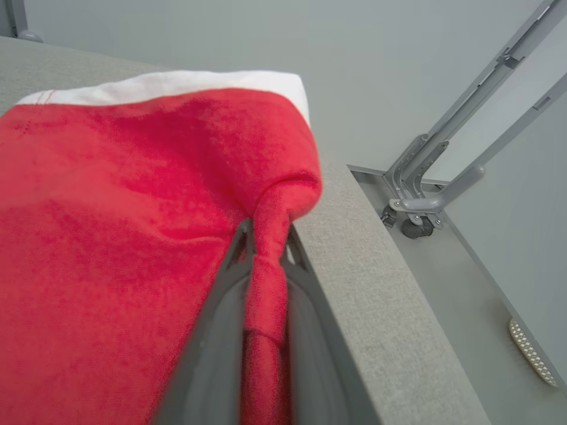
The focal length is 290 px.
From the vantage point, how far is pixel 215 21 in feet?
1.672

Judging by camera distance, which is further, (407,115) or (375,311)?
(407,115)

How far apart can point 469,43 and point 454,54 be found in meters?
0.034

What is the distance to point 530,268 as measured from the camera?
23.58 inches

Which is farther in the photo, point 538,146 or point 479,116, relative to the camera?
point 479,116

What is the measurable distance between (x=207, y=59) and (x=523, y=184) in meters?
0.704

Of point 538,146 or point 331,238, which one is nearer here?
point 331,238

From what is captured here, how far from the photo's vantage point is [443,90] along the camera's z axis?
0.724 m

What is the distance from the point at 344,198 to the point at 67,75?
0.851ft

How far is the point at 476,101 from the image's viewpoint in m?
0.726

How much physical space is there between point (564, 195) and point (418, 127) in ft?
1.195

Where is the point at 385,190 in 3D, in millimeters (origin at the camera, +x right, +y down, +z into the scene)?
(320, -71, 923)

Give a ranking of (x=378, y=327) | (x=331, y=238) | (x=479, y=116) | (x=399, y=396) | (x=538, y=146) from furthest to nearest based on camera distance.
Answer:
(x=479, y=116), (x=538, y=146), (x=331, y=238), (x=378, y=327), (x=399, y=396)

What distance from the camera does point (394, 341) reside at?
0.184m

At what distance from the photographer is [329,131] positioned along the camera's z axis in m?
0.756

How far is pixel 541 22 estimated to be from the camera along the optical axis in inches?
22.97

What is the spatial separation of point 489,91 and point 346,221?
2.308ft

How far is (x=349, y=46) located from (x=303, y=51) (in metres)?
0.099

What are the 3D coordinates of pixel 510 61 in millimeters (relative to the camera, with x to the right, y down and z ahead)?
(510, -341, 647)

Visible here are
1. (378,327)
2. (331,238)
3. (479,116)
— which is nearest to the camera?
(378,327)

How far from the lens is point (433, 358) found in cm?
19.0

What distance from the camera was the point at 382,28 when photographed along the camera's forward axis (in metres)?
0.577

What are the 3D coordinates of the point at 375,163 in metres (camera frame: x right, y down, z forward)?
(0.279, -0.151, 0.886)
